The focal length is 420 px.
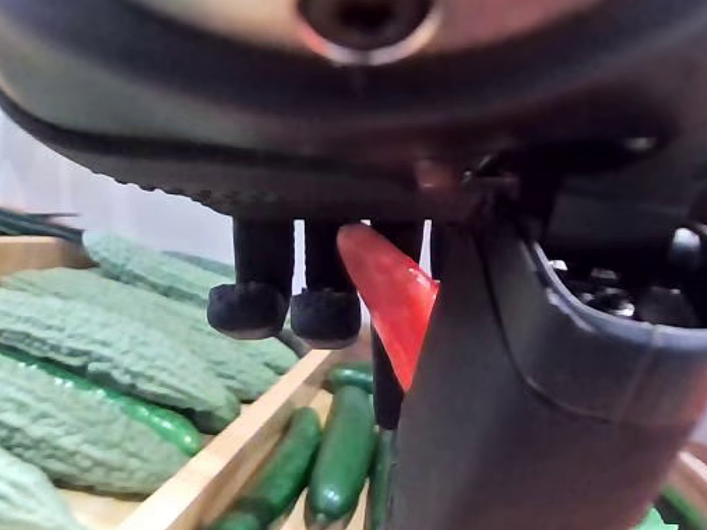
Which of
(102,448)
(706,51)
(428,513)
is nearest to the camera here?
(706,51)

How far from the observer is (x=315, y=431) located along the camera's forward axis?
0.952 feet

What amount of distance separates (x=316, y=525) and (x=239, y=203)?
8.51 inches

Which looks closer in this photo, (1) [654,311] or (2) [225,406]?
(1) [654,311]

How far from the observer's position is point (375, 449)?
0.941ft

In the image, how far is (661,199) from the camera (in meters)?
0.05

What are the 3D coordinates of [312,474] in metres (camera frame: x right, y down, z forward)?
(-0.026, 0.130, 0.249)

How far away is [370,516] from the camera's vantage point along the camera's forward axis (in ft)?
0.78

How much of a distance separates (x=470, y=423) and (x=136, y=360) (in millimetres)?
278

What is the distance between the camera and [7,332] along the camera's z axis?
0.926 ft

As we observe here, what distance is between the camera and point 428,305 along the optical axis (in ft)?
0.30

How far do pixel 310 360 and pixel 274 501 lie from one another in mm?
150

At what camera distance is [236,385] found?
34.9 centimetres

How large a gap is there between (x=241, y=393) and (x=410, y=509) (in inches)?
11.90

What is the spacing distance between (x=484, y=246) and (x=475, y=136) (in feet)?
0.05

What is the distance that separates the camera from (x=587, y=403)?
44 mm

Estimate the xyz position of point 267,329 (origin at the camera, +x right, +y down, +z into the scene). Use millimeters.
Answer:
(-28, 21, 135)

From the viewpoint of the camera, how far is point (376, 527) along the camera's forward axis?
230 millimetres

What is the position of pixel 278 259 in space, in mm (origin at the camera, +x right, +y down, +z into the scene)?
(-24, -1, 133)

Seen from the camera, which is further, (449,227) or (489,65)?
(449,227)

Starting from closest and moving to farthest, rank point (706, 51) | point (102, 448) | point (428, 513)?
point (706, 51) → point (428, 513) → point (102, 448)

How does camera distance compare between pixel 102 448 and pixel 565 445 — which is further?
pixel 102 448
